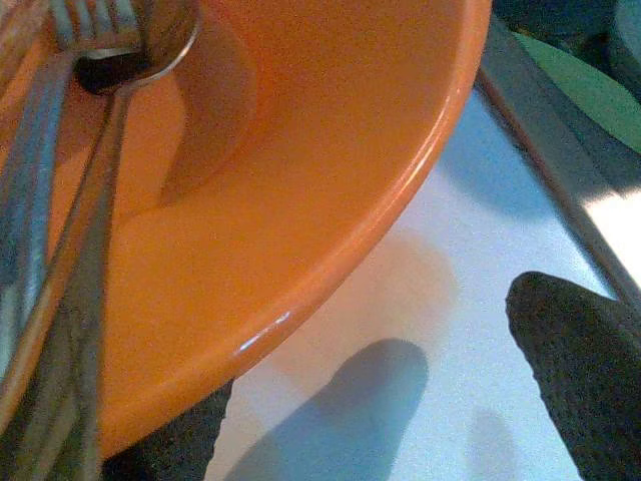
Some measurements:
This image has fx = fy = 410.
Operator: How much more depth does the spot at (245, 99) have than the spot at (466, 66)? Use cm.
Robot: 4.7 cm.
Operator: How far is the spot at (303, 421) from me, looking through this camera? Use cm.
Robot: 10.1 cm.
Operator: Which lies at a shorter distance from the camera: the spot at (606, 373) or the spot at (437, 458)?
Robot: The spot at (606, 373).
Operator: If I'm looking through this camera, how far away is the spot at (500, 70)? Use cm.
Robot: 14.8 cm.
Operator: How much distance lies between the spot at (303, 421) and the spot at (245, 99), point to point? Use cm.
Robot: 9.3 cm.
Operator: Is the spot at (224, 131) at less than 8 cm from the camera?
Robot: No.
